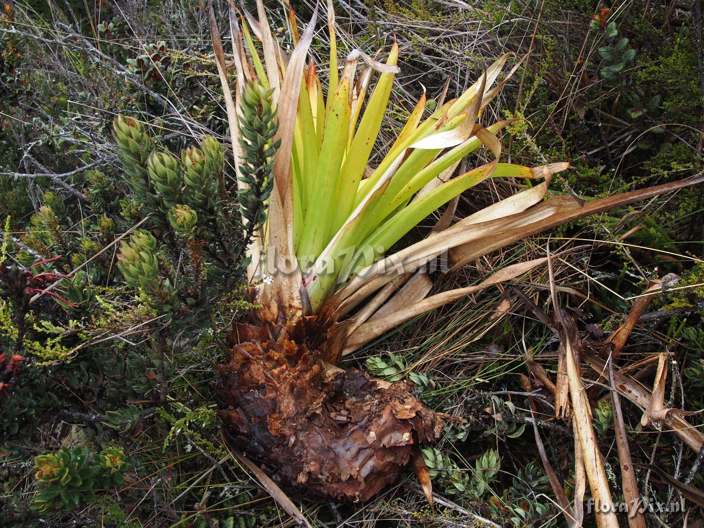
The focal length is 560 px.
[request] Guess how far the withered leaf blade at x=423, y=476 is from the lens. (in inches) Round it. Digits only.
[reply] 22
